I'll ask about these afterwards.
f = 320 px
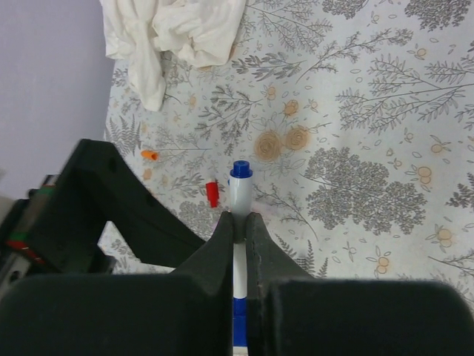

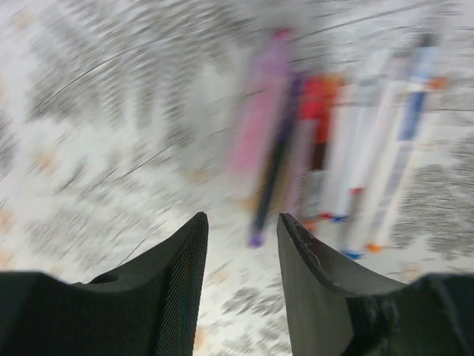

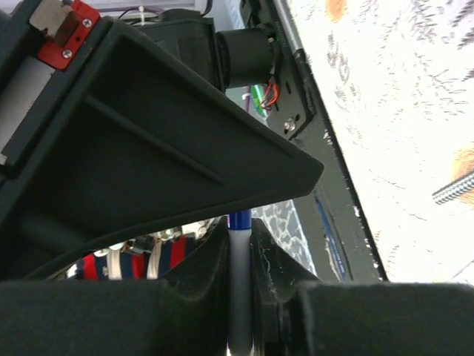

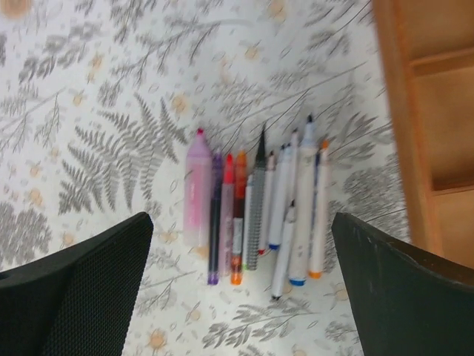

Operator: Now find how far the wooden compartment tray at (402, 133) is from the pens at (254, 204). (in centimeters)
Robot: 12 centimeters
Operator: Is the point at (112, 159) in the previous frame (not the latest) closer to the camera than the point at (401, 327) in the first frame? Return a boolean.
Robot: false
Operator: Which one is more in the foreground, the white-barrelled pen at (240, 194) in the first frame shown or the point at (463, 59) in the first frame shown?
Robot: the white-barrelled pen at (240, 194) in the first frame shown
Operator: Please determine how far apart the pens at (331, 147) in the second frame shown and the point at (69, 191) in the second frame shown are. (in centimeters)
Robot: 18 centimeters
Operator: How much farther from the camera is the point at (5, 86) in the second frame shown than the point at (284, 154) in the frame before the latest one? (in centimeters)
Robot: 10 centimeters
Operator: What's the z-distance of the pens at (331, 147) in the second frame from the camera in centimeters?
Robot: 20 centimeters
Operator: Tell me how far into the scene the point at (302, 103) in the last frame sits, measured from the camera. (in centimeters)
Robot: 26 centimeters
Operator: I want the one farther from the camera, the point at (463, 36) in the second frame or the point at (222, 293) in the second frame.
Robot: the point at (222, 293) in the second frame
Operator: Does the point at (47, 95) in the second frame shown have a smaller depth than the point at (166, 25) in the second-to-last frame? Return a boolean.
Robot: true
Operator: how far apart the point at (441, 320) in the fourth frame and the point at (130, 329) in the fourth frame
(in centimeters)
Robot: 31 centimeters
